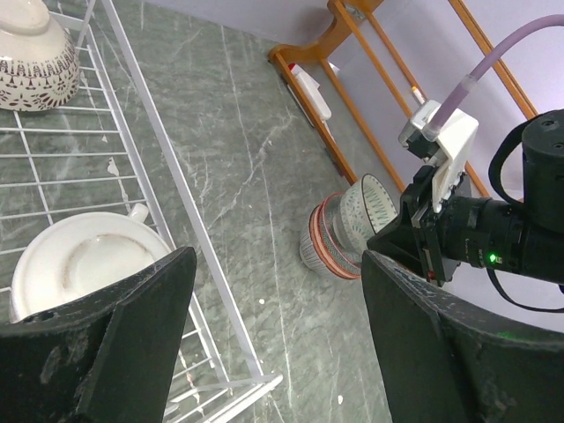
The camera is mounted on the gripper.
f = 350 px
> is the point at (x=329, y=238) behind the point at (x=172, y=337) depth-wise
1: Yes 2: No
1
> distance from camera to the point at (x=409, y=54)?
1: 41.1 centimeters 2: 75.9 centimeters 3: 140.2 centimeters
2
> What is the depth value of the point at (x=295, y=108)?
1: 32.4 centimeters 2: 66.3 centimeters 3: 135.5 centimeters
2
